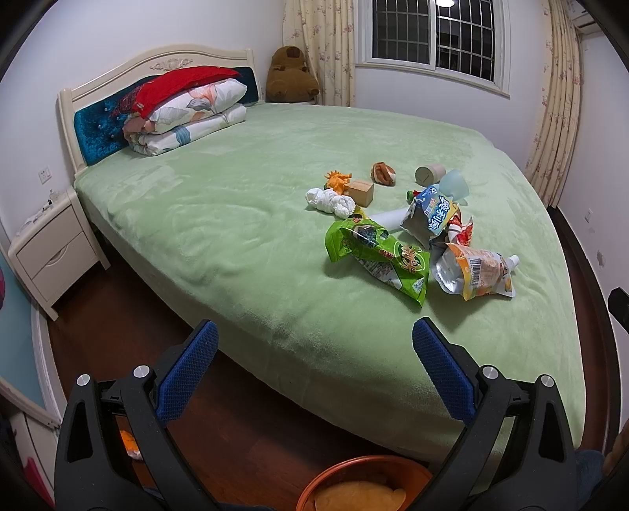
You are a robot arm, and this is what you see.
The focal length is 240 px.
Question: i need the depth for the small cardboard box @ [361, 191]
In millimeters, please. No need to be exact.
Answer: It's about 403 millimeters away.

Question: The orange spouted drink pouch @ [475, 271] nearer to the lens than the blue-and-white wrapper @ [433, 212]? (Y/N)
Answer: Y

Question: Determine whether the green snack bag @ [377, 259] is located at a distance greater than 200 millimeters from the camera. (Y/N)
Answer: Y

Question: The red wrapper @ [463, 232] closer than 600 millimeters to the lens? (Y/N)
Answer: Y

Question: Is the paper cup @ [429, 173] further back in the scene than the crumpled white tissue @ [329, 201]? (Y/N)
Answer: Y

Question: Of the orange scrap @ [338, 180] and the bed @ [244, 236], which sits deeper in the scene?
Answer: the orange scrap

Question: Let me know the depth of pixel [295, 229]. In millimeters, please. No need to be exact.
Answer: It's about 354 millimeters away.

